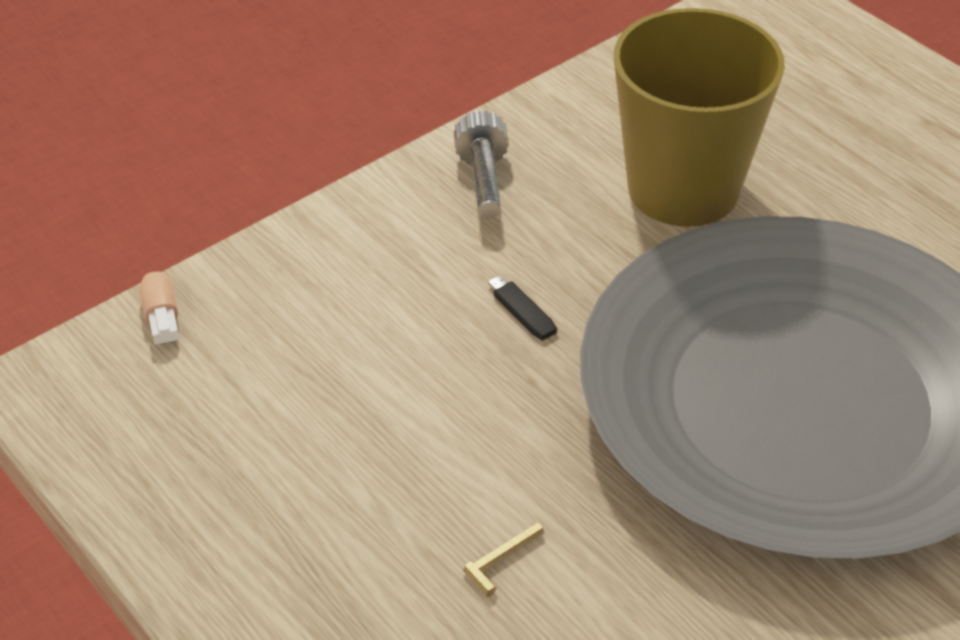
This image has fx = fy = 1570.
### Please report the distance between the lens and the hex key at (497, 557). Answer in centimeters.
From the viewpoint of this photo, the hex key at (497, 557) is 65.8 cm away.

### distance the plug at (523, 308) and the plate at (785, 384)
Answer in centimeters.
The Euclidean distance from the plug at (523, 308) to the plate at (785, 384) measures 12.9 cm.

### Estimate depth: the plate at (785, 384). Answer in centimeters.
The distance from the camera to the plate at (785, 384) is 72.4 cm.

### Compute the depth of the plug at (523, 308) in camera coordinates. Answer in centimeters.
The distance between the camera and the plug at (523, 308) comes out to 75.7 cm.

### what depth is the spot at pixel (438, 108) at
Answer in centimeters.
Relative to the camera, the spot at pixel (438, 108) sits at a depth of 206.9 cm.

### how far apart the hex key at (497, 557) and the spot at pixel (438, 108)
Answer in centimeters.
The straight-line distance between the hex key at (497, 557) and the spot at pixel (438, 108) is 146.2 cm.

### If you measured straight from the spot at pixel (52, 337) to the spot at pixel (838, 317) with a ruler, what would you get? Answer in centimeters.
The Euclidean distance from the spot at pixel (52, 337) to the spot at pixel (838, 317) measures 37.6 cm.

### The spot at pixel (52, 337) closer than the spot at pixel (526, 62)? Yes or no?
Yes

